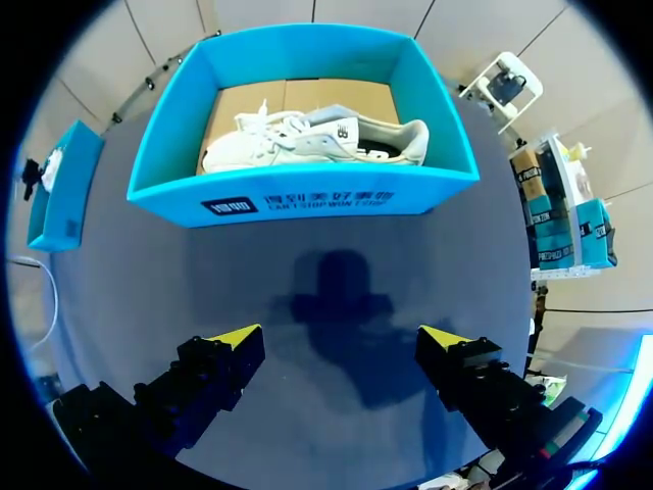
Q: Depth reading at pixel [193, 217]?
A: The camera is 0.23 m from pixel [193, 217].
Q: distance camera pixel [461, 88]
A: I'd say 1.42 m.
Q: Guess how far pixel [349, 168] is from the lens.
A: Around 0.16 m.
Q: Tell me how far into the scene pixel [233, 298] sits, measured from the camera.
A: About 0.27 m.
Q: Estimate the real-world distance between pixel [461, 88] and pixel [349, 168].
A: I'd say 2.32 m.
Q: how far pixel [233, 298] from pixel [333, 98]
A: It's about 0.37 m.
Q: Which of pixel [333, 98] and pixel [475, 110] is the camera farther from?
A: Pixel [475, 110] is farther.
